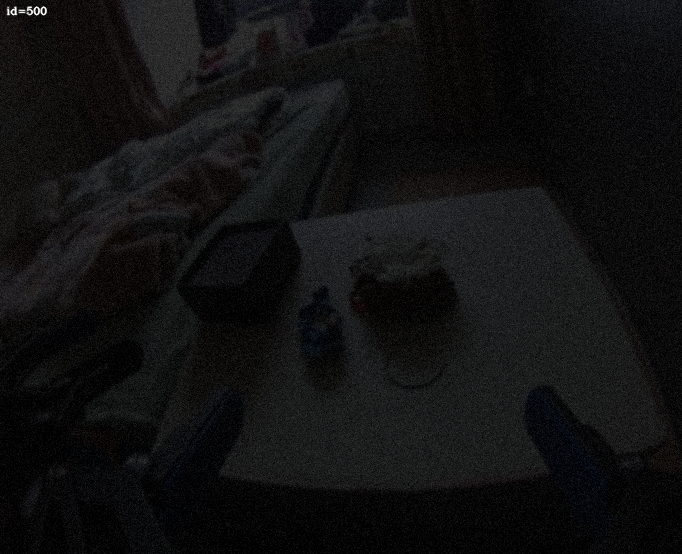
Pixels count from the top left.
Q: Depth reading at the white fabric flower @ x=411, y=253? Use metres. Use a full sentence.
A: The depth of the white fabric flower @ x=411, y=253 is 0.323 m.
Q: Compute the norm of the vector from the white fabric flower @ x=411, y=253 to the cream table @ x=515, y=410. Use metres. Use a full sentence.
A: distance from the white fabric flower @ x=411, y=253 to the cream table @ x=515, y=410 is roughly 0.175 m
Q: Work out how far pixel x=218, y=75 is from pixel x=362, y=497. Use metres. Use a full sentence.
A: Measured in 3D, the distance from pixel x=218, y=75 to pixel x=362, y=497 is 2.605 m.
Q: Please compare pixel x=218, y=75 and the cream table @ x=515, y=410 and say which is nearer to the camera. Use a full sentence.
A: When pixel x=218, y=75 and the cream table @ x=515, y=410 are compared by distance to the camera, the closer is the cream table @ x=515, y=410.
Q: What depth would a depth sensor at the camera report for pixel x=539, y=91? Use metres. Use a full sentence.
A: The camera sees pixel x=539, y=91 at a depth of 1.018 m.
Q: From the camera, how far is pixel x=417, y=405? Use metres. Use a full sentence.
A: Relative to the camera, pixel x=417, y=405 sits at a depth of 0.239 m.
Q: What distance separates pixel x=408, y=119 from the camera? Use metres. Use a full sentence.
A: Measured from the camera, pixel x=408, y=119 is 1.743 m away.
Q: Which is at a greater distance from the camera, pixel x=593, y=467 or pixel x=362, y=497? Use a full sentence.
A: For pixel x=593, y=467 versus pixel x=362, y=497, the deeper object is pixel x=362, y=497.
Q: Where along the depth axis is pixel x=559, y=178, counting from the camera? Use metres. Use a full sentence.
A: The z-distance from the camera to pixel x=559, y=178 is 1.044 m.
